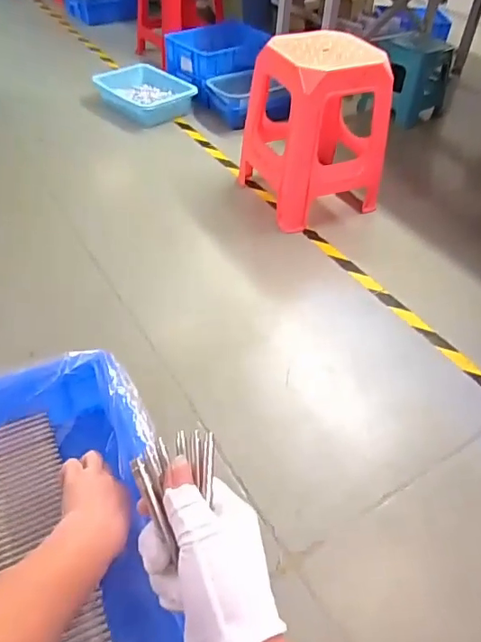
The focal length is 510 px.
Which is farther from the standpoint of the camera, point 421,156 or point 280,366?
point 421,156

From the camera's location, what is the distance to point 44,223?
214.6 cm

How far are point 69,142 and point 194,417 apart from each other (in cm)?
163.4

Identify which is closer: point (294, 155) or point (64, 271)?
point (294, 155)

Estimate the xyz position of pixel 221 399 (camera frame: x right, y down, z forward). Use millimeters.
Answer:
(-43, 175, 1122)

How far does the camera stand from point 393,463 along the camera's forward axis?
0.992 meters

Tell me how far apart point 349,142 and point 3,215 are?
140.4 centimetres

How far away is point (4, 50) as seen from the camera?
214.1 centimetres

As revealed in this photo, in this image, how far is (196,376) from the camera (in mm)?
1161

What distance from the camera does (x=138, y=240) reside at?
1.490m

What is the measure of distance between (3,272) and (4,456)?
5.300ft

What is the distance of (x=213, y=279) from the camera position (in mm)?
1372

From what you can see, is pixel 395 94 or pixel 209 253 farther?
pixel 395 94

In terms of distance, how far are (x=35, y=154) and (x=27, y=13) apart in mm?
716

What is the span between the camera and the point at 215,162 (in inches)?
71.72

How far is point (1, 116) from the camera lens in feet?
6.752

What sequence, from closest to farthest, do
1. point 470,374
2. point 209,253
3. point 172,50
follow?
point 470,374, point 209,253, point 172,50

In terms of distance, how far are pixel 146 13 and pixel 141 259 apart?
150.4cm

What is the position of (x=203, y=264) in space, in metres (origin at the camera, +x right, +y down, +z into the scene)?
(-0.104, -0.157, 1.414)

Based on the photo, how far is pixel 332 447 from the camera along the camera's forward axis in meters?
1.029

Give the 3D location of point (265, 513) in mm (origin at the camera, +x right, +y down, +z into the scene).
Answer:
(47, 364, 959)

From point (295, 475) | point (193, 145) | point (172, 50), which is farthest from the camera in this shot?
point (172, 50)

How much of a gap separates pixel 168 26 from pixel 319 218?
123.6cm
